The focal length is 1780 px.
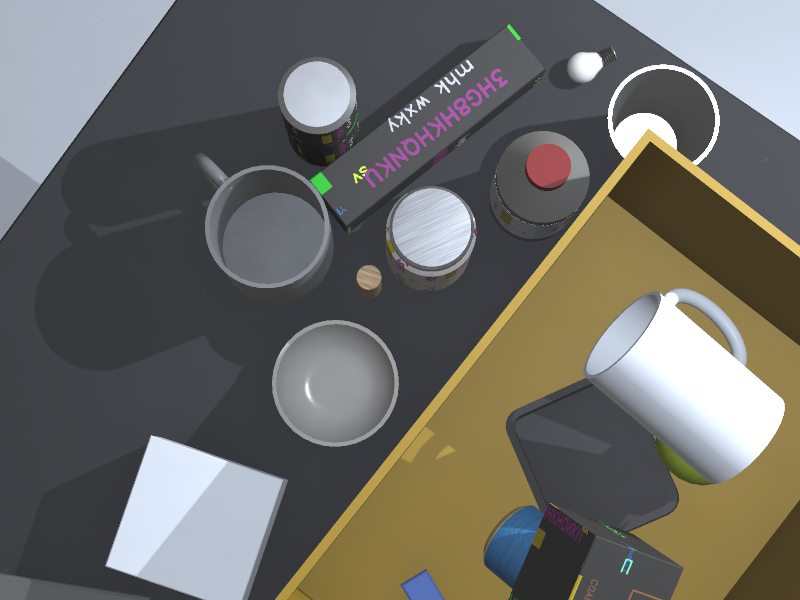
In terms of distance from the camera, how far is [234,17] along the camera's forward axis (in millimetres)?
1344

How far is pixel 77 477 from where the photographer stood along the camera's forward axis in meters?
1.309

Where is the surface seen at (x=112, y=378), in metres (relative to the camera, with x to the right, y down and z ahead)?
(-0.212, 0.058, 1.316)

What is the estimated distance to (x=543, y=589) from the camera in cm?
113.0

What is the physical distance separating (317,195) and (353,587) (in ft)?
0.957

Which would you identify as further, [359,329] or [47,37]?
[47,37]

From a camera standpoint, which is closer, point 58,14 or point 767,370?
point 767,370

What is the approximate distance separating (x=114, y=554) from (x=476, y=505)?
26.5cm

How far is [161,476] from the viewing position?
1.243 meters

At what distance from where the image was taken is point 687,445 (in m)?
1.120

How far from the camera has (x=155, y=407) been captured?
1314 mm

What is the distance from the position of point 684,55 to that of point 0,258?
99.0 centimetres

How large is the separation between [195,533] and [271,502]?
0.057 meters

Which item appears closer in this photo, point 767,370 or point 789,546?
point 789,546

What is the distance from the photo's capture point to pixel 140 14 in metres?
2.052

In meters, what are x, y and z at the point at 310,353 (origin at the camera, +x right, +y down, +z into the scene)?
(-0.066, 0.039, 1.311)

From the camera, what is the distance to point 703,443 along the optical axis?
1.114 meters
